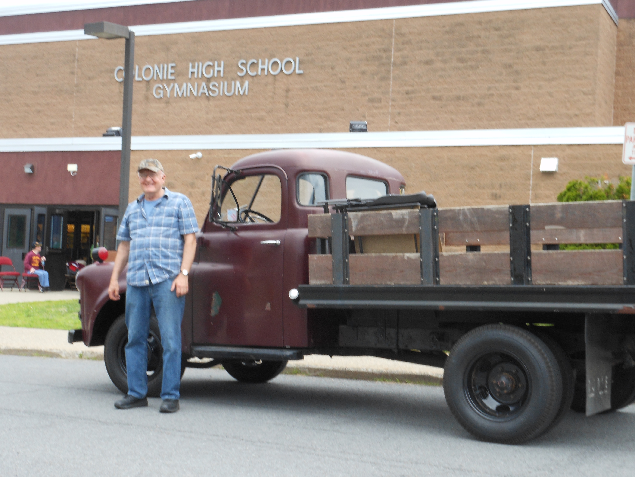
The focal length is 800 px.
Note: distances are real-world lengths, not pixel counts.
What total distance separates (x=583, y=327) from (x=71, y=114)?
1994cm

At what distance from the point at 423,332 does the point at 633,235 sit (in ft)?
6.12

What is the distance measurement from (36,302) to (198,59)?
315 inches

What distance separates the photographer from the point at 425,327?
6166mm

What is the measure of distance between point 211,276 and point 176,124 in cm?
1515

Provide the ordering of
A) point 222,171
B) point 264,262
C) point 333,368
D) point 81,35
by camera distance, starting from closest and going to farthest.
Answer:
point 264,262, point 333,368, point 222,171, point 81,35

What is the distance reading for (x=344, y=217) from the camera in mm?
5984

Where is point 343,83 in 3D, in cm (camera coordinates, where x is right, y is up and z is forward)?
(64, 382, 1986)

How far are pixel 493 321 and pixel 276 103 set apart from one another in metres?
15.5

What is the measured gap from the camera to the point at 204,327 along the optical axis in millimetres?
6882

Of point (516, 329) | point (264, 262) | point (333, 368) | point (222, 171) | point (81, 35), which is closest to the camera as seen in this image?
point (516, 329)

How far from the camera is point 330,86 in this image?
65.5ft

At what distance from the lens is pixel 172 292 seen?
21.5 ft

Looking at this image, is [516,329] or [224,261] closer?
[516,329]

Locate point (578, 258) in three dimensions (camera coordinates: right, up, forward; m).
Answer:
(1.68, -0.13, 5.12)

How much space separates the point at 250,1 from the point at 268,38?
163 centimetres

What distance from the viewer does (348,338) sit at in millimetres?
6525

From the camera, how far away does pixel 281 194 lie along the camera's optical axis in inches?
265

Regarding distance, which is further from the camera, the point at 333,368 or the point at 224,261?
the point at 333,368

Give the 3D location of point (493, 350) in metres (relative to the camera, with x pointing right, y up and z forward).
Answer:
(1.21, -0.77, 5.48)

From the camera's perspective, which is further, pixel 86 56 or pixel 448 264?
pixel 86 56

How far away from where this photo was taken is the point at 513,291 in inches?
209

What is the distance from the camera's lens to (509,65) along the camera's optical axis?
18.3 metres
